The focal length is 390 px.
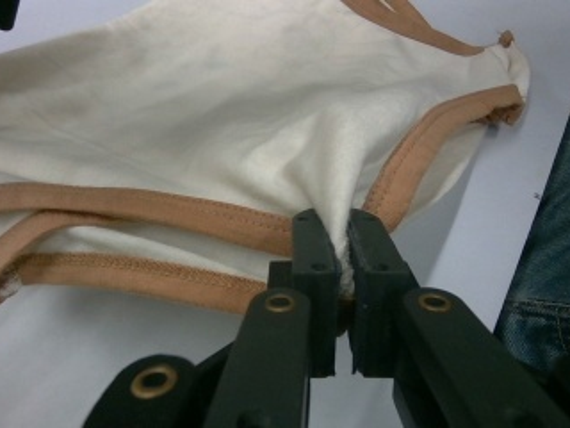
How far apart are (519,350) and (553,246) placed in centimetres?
7.3

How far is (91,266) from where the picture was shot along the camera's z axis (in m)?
0.113

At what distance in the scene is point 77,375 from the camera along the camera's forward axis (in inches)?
5.68

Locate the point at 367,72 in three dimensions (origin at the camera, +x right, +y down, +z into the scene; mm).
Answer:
(48, -82, 221)

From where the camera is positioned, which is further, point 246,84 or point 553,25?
point 553,25

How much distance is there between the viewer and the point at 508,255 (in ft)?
0.526

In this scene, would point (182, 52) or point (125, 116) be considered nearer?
point (125, 116)

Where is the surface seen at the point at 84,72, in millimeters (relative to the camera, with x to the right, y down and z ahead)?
(-107, -76, 209)

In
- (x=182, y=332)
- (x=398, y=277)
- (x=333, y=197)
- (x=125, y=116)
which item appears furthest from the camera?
(x=125, y=116)

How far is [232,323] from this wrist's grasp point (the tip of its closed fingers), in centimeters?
6.2

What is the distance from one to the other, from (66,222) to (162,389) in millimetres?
84

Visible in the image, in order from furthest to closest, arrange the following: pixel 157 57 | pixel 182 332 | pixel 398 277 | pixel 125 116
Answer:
1. pixel 157 57
2. pixel 125 116
3. pixel 182 332
4. pixel 398 277

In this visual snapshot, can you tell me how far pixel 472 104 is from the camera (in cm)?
17.6

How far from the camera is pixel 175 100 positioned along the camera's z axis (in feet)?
0.688

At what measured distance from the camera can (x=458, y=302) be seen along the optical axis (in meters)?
0.069

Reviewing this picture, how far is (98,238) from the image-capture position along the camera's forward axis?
0.121 metres

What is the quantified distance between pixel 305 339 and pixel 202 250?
0.248 ft

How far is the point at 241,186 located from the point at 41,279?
0.234ft

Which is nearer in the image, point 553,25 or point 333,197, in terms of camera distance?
point 333,197

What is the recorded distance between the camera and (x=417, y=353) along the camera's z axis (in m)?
0.062

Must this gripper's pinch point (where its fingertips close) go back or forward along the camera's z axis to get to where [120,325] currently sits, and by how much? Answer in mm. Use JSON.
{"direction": "forward", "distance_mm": 40}

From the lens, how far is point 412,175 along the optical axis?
0.451ft

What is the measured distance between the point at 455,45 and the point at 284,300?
21.9 cm

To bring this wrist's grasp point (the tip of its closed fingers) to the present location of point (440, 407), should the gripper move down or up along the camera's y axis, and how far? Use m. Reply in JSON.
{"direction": "down", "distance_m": 0.020}

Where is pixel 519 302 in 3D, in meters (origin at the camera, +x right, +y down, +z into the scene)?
(0.134, 0.050, 0.215)

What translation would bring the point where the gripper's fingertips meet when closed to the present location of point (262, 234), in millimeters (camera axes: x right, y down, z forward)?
(-21, -1, 4)
